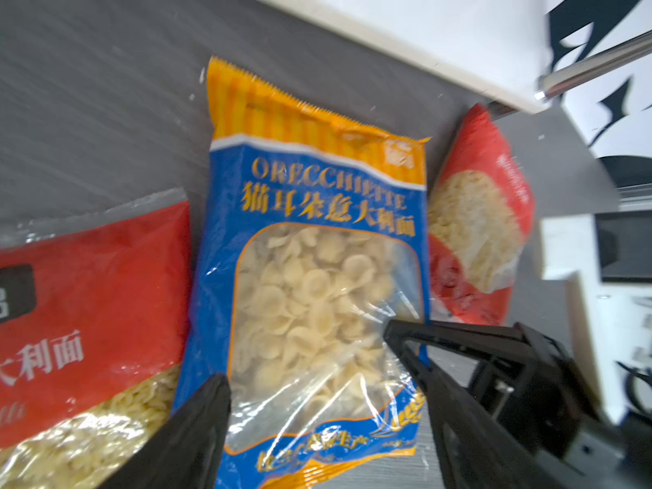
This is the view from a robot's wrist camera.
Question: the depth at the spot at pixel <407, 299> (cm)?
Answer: approx. 19.5 centimeters

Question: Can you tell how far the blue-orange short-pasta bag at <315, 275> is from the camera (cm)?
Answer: approx. 17.6 centimeters

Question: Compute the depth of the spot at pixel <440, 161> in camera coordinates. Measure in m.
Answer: approx. 0.334 meters

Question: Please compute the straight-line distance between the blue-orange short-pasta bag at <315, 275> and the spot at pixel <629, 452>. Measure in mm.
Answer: approx. 164 millimeters

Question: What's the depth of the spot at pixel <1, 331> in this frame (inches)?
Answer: approx. 4.5 inches

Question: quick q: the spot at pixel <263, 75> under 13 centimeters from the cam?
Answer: no

